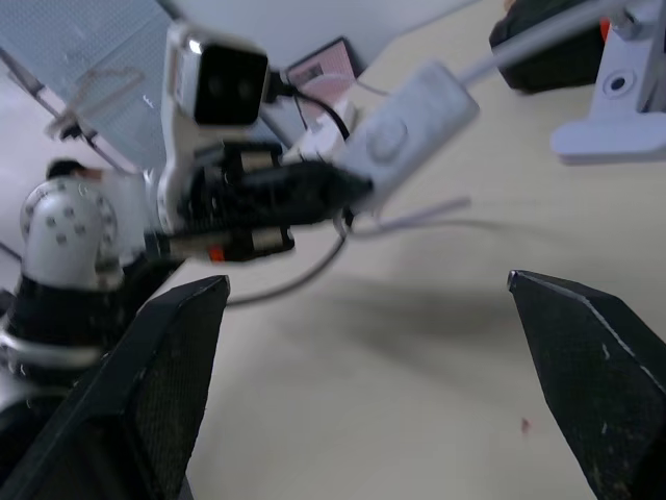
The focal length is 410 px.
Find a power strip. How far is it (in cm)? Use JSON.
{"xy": [427, 111], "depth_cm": 14.9}
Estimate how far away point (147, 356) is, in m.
0.063
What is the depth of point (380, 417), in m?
0.248
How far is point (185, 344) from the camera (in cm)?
7.4
